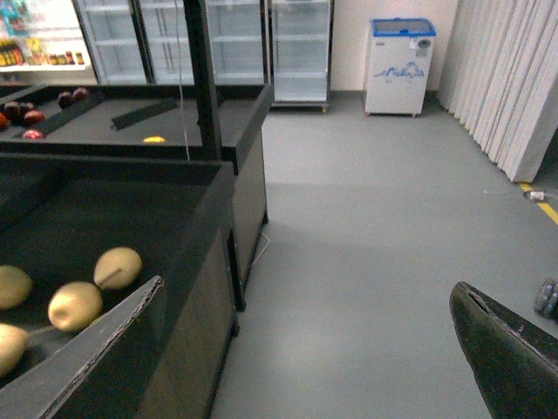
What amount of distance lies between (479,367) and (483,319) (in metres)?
0.013

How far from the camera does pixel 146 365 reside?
0.289 feet

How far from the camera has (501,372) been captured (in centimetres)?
8.0

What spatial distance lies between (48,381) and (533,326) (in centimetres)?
10.1

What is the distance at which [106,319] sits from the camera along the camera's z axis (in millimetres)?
79

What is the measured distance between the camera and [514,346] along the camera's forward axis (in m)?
0.076

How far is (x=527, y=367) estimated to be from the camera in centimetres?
7.3

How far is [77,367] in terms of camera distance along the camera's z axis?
0.214ft

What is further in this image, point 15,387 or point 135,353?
point 135,353

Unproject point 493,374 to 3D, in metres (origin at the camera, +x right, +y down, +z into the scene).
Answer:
(0.051, 0.039, 0.083)

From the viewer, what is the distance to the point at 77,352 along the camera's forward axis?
0.227ft

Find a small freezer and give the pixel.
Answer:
[399,65]

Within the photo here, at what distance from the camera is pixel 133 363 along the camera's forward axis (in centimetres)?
8.2

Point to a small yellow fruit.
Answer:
(153, 139)

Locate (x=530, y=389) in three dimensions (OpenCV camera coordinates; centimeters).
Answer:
(5.3, 3.7, 7.2)

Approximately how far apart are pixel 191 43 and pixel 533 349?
35.81 inches
